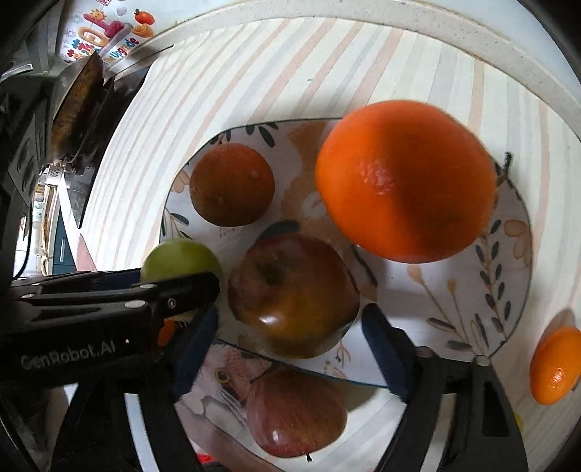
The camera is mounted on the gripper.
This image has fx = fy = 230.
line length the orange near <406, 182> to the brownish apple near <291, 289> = 0.06 m
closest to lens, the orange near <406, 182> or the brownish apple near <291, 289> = the orange
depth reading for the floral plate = 0.11 m
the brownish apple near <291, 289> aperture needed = 0.06 m
